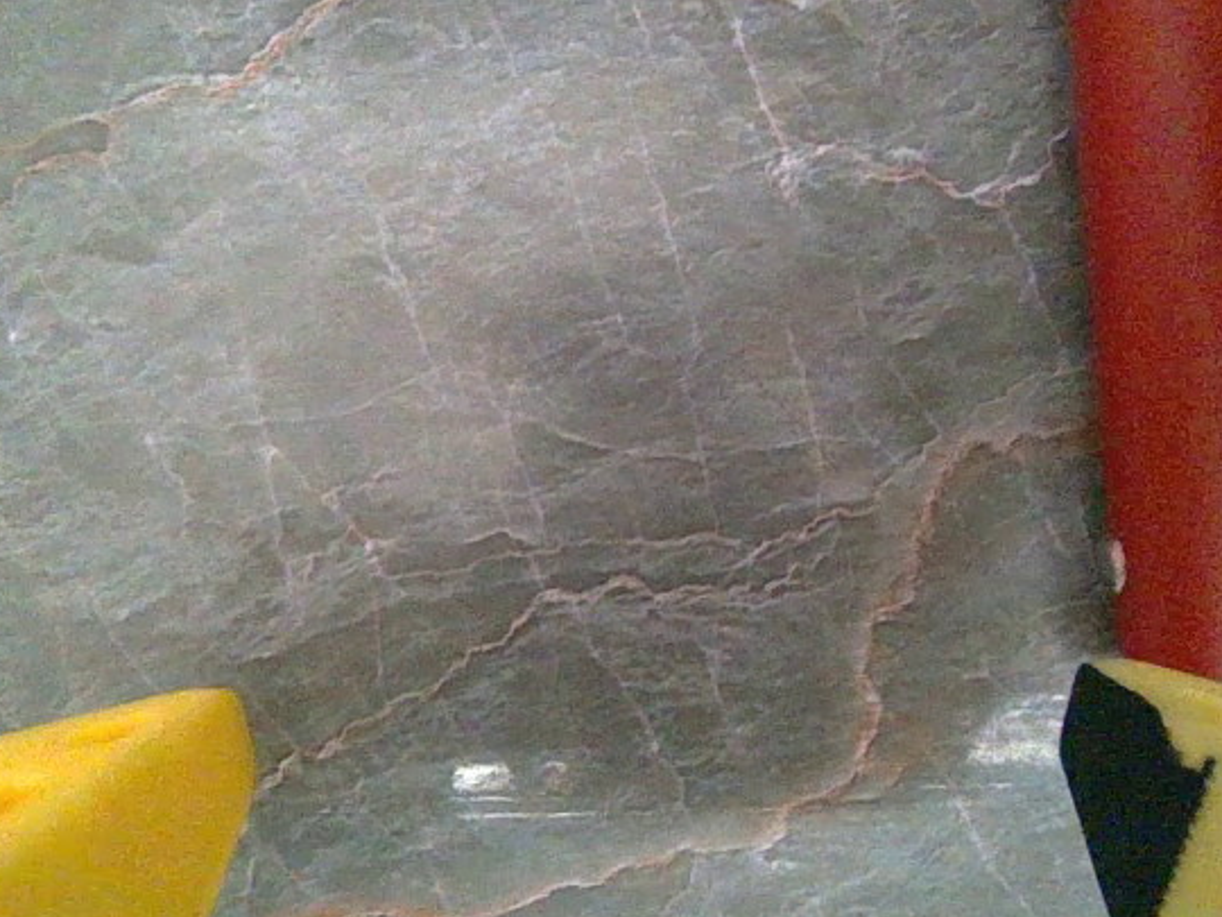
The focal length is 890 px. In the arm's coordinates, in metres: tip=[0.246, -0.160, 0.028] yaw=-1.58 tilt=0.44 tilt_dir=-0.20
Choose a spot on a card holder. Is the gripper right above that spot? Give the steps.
Card holder: pixel (1220, 288)
Where the gripper would land: (642, 650)
Error right in the image ≈ 0.062 m
Error up in the image ≈ 0.044 m
Image right, in the arm's axes = (cos(yaw), sin(yaw)) = (cos(-1.58), sin(-1.58)) = (-0.009, -1.000)
Image up, in the arm's axes = (-sin(yaw), cos(yaw)) = (1.000, -0.009)
Move = error right × image right + error up × image up = 0.062 × (-0.009, -1.000) + 0.044 × (1.000, -0.009) = (0.043, -0.062) m
Target = tip + move = (0.246, -0.160) + (0.043, -0.062) = (0.289, -0.222) m
Length of the move = √(0.043² + (-0.062)²) = 0.075 m
Lined up (within 0.02 m)? 0.075 ≥ 0.02, so no
